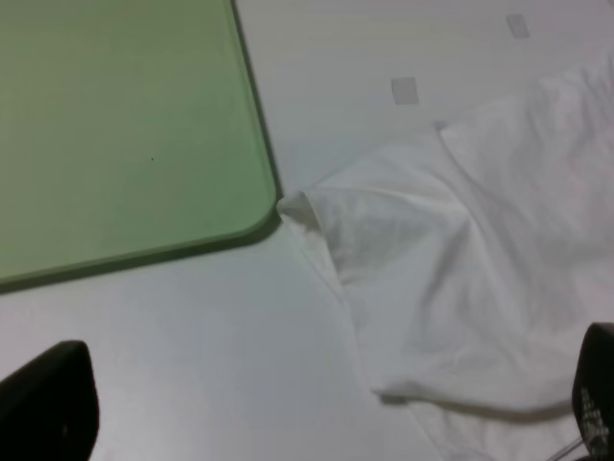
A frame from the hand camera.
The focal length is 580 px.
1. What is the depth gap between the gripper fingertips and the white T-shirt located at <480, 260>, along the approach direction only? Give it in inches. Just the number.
10.1
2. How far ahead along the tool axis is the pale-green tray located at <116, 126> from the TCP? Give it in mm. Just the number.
348
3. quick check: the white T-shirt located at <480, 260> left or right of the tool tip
right
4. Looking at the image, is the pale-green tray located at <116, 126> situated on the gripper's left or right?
left
